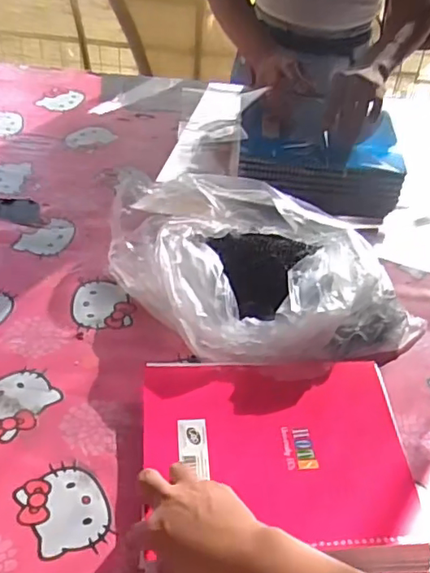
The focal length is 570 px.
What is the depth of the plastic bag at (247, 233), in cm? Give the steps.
Edges: (109, 269), (392, 283)
Actual size ≈ 34.2 cm
Apparent size = √((392 − 109)² + (283 − 269)²) = 283 px
Depth = focal length × actual size ÷ apparent size = 570 × 34.2 ÷ 283 = 68.9 cm
